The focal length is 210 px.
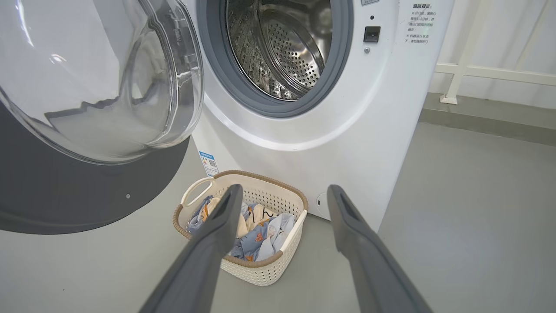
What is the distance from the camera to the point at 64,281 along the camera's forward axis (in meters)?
0.48

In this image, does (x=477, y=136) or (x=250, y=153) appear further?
(x=477, y=136)

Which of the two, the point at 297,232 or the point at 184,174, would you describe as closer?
the point at 297,232

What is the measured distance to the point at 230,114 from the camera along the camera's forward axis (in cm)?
54.0

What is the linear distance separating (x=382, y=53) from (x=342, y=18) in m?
0.08

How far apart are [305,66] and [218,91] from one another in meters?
0.32

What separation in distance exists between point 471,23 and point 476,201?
707 millimetres

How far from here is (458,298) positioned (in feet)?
1.31

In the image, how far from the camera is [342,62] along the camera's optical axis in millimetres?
347

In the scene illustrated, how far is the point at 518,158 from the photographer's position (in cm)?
72.8

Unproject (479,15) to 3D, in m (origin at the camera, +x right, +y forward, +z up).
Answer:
(0.751, 0.752, 0.516)

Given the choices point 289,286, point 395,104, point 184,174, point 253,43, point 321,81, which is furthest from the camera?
point 184,174

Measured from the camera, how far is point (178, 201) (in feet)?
2.23

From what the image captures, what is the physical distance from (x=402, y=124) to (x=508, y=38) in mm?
921

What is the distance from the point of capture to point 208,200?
0.54 m

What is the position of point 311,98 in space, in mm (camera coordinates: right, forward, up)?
(65, 406, 106)

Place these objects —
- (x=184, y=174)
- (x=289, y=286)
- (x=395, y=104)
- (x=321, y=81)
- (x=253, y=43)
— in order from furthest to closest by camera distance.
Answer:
(x=184, y=174), (x=253, y=43), (x=289, y=286), (x=321, y=81), (x=395, y=104)

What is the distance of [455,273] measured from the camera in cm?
43.9

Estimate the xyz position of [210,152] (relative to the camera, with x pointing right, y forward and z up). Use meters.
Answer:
(-0.200, 0.653, 0.008)

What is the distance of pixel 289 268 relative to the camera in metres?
0.48

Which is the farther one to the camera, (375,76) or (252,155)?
(252,155)

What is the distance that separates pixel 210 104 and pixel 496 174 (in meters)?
0.91

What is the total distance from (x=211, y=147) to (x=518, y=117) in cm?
120.6
